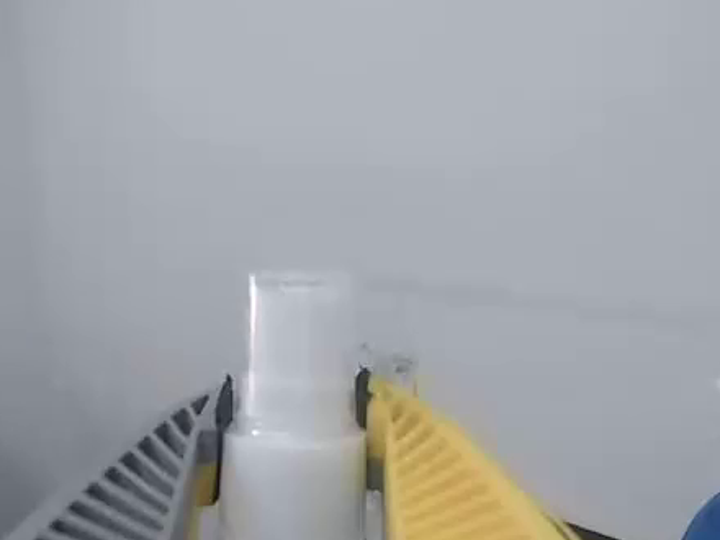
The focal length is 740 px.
Input: Give the depth of the spot at (292, 187) relative to the camera. Measure in centimeters.
Output: 74.6
Input: Any idea how far the spot at (665, 391) is from the spot at (15, 277)? Measure in centimeters.
Output: 87.8
Input: I'm checking: the spot at (601, 216) further than 100 cm from the camera? Write 1 for yes and 0 for no.
Output: 0
Input: What is the distance between the camera and the spot at (15, 277)? Measure in centimeters.
Output: 105.9
Input: Find the depth of the spot at (347, 84). Measure in centimeters.
Output: 68.8
Input: Tell me the distance between the camera and the spot at (439, 7). Measure in centimeters.
Output: 62.3
Input: Length of the straight line joining the spot at (442, 138) and the spot at (439, 7)? Measure in centimeters.
Output: 10.7
